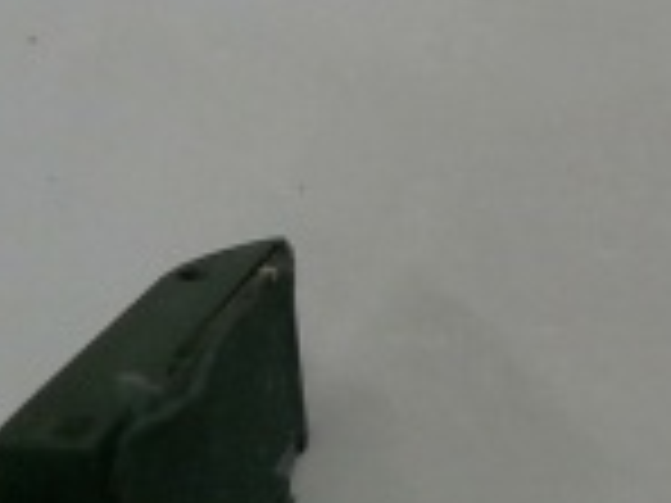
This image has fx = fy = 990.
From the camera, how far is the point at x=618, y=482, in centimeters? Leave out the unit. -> 10.8
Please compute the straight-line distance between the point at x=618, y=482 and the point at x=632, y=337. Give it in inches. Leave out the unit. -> 0.7
